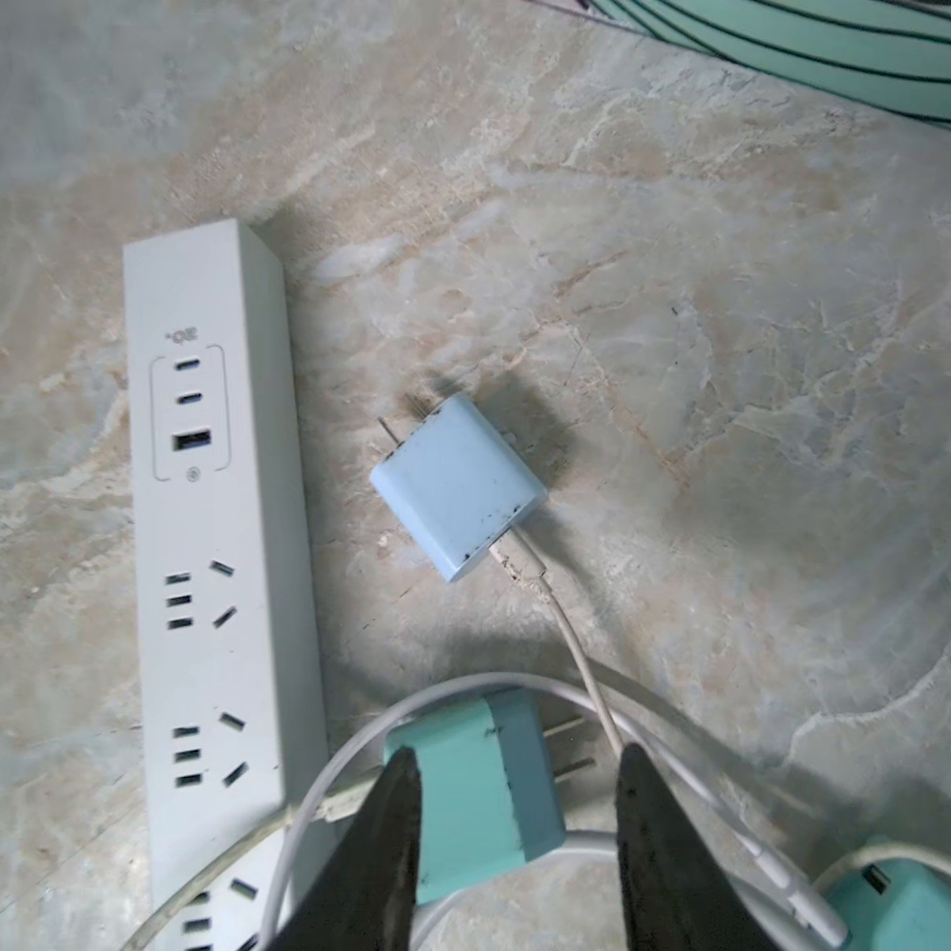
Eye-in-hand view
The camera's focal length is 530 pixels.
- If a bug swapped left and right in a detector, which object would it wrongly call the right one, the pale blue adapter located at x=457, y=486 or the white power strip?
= the white power strip
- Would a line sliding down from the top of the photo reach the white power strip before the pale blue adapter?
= no
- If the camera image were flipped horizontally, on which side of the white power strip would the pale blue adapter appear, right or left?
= left
